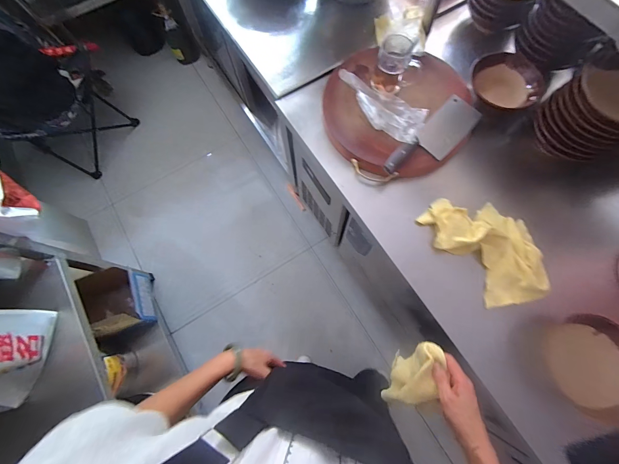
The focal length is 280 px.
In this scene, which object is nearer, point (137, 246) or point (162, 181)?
point (137, 246)

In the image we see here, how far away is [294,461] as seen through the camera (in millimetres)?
226

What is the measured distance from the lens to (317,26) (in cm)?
92.7

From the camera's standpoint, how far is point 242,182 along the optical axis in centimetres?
203.5

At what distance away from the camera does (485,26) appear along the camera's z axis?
864 mm

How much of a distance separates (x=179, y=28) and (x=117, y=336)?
189.7 cm

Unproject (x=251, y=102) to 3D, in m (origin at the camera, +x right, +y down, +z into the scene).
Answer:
(-0.321, -0.720, 1.559)

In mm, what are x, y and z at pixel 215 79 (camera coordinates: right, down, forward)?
(-640, -1046, 1924)

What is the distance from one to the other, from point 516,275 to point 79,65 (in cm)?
220.2

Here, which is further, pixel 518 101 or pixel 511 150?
pixel 511 150

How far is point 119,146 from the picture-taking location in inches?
70.94

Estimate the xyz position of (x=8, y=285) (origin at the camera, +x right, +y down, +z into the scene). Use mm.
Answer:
(-927, 162, 881)

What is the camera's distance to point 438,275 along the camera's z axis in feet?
2.70

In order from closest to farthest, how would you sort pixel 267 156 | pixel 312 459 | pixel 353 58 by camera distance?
pixel 312 459 < pixel 353 58 < pixel 267 156

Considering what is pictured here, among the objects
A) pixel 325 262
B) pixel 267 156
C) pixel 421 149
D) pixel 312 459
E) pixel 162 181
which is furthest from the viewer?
pixel 162 181

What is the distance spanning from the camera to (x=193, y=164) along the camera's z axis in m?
2.06

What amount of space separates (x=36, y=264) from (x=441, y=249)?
3.822ft

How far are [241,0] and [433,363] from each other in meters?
1.23

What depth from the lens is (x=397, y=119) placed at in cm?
70.5

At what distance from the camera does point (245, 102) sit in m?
1.58

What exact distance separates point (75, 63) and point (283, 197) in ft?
4.35

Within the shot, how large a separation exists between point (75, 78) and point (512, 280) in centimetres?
219.0

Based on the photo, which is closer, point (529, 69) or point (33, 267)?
point (529, 69)
